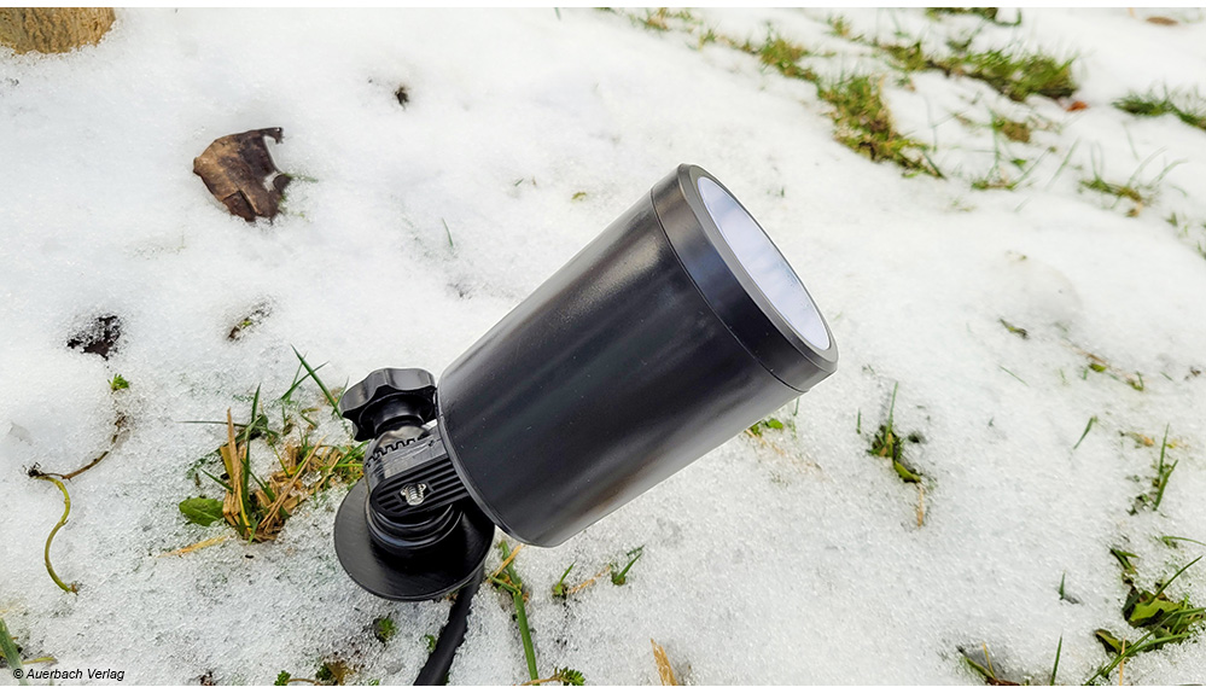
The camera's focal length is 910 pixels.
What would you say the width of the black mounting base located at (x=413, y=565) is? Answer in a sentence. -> The black mounting base located at (x=413, y=565) has a width of 0.050 m.
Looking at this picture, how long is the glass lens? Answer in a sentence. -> The physical length of the glass lens comes to roughly 0.059 m.
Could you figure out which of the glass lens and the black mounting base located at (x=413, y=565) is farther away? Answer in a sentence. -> Given the glass lens and the black mounting base located at (x=413, y=565), the farther one from the lens is the black mounting base.
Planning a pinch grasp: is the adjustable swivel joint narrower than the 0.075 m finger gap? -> Yes.
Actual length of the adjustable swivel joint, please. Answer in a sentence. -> A ruler laid along the adjustable swivel joint would read about 0.076 m.
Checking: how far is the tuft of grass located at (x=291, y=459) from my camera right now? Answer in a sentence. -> From where the picture was taken, the tuft of grass located at (x=291, y=459) is about 0.344 m away.
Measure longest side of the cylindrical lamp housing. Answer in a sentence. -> The longest measurement of the cylindrical lamp housing is around 0.105 m.
